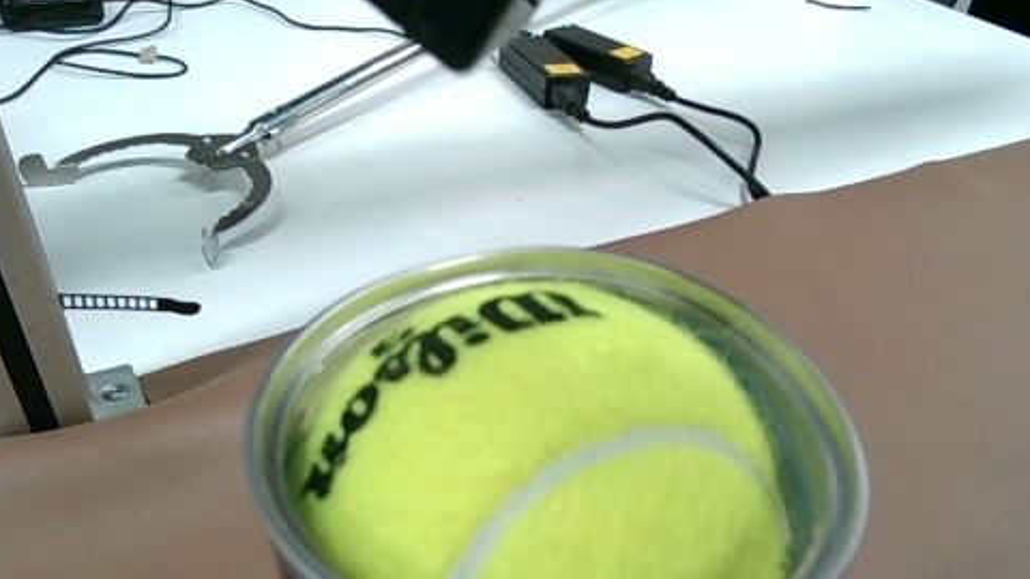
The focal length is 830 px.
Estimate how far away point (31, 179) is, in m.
0.540
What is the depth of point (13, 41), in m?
0.722
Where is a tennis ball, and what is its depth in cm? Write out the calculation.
Location: (535, 470)
Opposite edges: (288, 467), (773, 467)
Size in the image = 773 - 288 = 485 px
Actual size: about 6.4 cm
Distance = focal length * actual size / size in the image = 830 * 6.4 / 485 = 11.0 cm
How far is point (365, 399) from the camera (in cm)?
11.3
